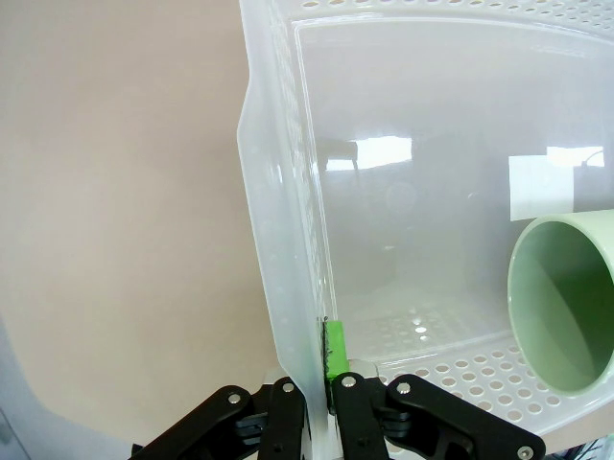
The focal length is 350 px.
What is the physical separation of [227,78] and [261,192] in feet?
0.49

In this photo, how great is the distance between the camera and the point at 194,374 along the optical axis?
259 millimetres

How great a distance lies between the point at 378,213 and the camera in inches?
8.06

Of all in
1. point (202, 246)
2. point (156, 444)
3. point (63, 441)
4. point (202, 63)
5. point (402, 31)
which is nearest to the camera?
point (156, 444)

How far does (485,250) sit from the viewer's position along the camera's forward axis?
0.666 ft

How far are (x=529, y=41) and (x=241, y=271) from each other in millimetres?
247

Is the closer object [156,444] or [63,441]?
[156,444]

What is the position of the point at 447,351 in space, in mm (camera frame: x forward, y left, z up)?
(221, -99, -82)

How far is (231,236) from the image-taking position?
0.23 metres

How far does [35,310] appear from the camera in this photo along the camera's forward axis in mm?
288

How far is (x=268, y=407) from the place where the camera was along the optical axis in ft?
0.30

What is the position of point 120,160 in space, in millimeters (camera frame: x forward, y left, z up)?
(228, 137, 55)

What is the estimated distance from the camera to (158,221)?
0.23 m

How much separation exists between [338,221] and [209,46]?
0.465 ft

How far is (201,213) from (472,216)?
6.86 inches

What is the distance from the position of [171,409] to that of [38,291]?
18.3cm

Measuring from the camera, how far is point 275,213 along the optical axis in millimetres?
91

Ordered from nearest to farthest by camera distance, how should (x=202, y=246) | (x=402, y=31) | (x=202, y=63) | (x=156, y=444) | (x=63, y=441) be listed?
(x=156, y=444), (x=402, y=31), (x=202, y=63), (x=202, y=246), (x=63, y=441)

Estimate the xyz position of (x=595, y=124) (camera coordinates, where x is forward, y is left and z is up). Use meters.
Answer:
(0.169, -0.197, 0.076)

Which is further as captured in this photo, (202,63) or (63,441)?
(63,441)

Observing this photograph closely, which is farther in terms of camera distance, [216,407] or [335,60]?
[335,60]

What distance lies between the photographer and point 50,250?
263mm

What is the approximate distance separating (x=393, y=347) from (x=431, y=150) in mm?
131
